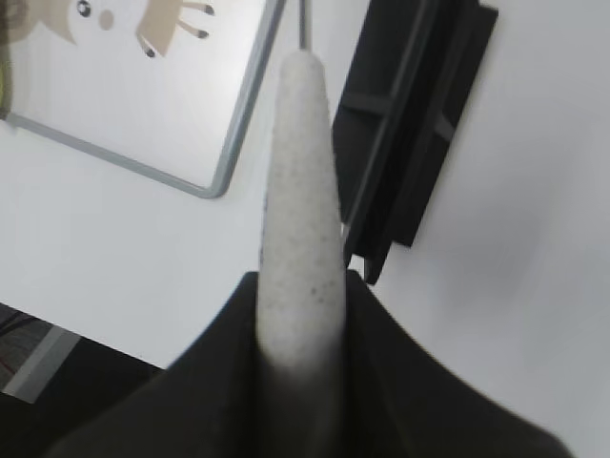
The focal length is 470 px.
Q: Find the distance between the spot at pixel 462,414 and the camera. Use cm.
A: 6 centimetres, roughly.
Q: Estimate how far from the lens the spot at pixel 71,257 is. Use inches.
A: Its depth is about 15 inches.
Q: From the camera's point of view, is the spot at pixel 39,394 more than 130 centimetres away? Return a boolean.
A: false
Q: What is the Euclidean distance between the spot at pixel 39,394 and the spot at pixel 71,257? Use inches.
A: Around 15 inches.
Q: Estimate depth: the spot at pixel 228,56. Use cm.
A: Roughly 32 centimetres.
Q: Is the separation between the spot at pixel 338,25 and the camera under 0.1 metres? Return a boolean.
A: false
